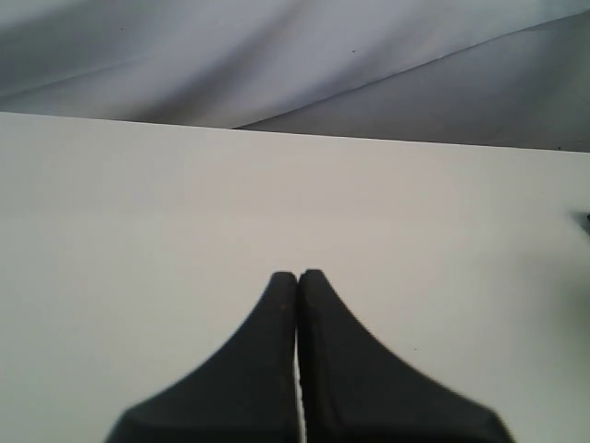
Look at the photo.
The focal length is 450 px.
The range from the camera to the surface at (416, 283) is 42.6cm.
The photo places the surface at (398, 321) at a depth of 38.5cm.
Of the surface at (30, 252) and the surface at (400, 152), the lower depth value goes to the surface at (30, 252).
